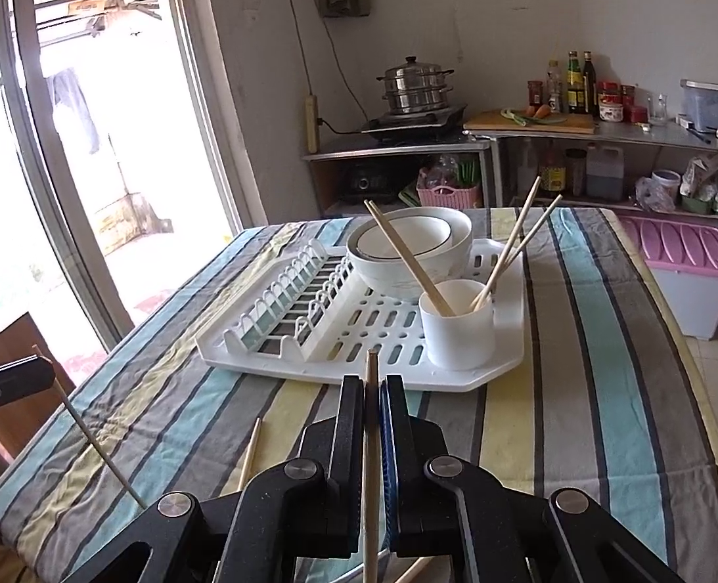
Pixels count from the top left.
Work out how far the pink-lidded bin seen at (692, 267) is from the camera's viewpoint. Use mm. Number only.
989

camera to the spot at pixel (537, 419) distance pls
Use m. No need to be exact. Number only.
0.31

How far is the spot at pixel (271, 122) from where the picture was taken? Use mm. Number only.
1374

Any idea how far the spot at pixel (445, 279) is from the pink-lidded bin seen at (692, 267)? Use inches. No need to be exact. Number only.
45

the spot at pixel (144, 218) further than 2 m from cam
Yep.

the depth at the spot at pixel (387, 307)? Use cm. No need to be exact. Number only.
49

